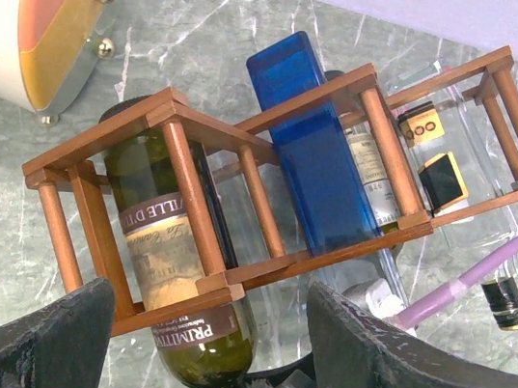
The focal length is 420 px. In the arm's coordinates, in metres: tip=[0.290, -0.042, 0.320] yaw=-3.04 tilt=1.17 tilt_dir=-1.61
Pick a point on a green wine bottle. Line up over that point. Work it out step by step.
Green wine bottle: pixel (200, 347)
Where the gripper would land: (155, 306)
Error right in the image ≈ 0.034 m
Error up in the image ≈ -0.024 m
Image right, in the arm's axes = (cos(yaw), sin(yaw)) = (cos(-3.04), sin(-3.04)) = (-0.995, -0.101)
Image up, in the arm's axes = (-sin(yaw), cos(yaw)) = (0.101, -0.995)
Move = error right · image right + error up · image up = 0.034 · (-0.995, -0.101) + (-0.024) · (0.101, -0.995) = (-0.036, 0.020) m
New position = tip + move = (0.290, -0.042) + (-0.036, 0.020) = (0.254, -0.022) m
Distance to move = √((-0.036)² + 0.020²) = 0.041 m
Lined up before moving (within 0.02 m)? 0.041 ≥ 0.02, so no
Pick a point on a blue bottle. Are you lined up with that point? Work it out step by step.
Blue bottle: pixel (311, 154)
Where the gripper would land: (155, 306)
Error right in the image ≈ 0.134 m
Error up in the image ≈ 0.139 m
Image right, in the arm's axes = (cos(yaw), sin(yaw)) = (cos(-3.04), sin(-3.04)) = (-0.995, -0.101)
Image up, in the arm's axes = (-sin(yaw), cos(yaw)) = (0.101, -0.995)
Move = error right · image right + error up · image up = 0.134 · (-0.995, -0.101) + 0.139 · (0.101, -0.995) = (-0.119, -0.152) m
New position = tip + move = (0.290, -0.042) + (-0.119, -0.152) = (0.171, -0.194) m
Distance to move = √((-0.119)² + (-0.152)²) = 0.193 m
Lined up (within 0.02 m)? 0.193 ≥ 0.02, so no
